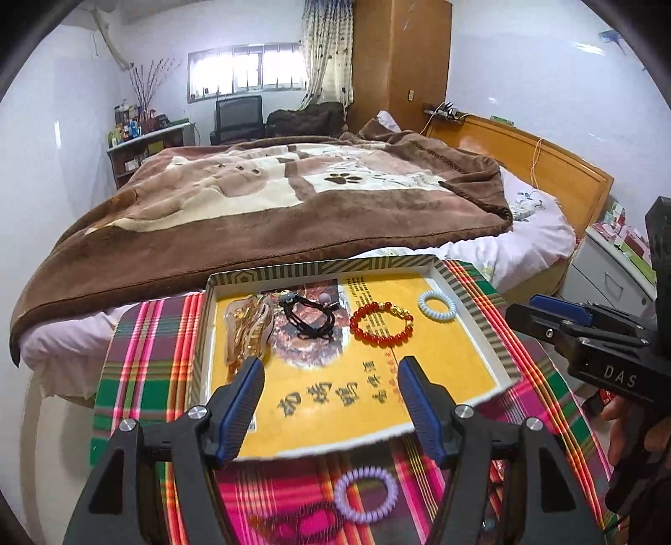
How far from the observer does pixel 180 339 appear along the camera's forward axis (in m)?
0.272

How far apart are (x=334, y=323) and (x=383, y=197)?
58.5cm

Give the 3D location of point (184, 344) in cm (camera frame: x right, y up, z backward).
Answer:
(-17.7, -6.1, -26.8)

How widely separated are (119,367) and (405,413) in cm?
33.4

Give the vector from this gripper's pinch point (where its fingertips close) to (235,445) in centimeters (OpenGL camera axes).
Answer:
(-3.4, -1.9, 5.5)

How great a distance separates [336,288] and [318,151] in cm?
122.6

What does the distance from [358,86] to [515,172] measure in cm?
158.6

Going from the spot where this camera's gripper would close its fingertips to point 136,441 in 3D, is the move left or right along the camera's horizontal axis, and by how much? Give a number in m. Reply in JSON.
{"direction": "left", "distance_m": 0.063}

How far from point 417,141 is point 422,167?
0.281 meters

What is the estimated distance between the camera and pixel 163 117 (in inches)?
59.39

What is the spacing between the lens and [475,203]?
0.827 meters

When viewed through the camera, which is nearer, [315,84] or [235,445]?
[235,445]

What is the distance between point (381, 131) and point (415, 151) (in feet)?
1.388

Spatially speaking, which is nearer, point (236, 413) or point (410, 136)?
point (236, 413)

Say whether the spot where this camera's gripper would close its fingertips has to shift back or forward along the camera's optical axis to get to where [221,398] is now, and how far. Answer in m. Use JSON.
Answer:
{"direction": "back", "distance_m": 0.046}

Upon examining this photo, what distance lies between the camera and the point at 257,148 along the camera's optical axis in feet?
4.338

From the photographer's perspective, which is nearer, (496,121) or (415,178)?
(415,178)

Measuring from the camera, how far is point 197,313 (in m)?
0.305

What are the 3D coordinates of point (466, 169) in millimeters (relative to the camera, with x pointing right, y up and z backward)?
(659, 612, -1046)

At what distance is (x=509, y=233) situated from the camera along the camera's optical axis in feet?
2.182

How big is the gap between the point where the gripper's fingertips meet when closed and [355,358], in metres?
0.143

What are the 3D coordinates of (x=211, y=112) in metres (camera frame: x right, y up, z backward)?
(-1.116, 1.666, -1.747)

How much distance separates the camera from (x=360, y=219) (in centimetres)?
63.4

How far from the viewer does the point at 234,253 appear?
0.467 meters

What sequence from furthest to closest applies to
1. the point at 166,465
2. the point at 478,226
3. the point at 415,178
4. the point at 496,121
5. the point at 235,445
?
1. the point at 496,121
2. the point at 415,178
3. the point at 478,226
4. the point at 166,465
5. the point at 235,445

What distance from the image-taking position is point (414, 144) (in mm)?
1298

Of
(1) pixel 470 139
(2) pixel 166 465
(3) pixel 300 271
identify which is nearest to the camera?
(2) pixel 166 465
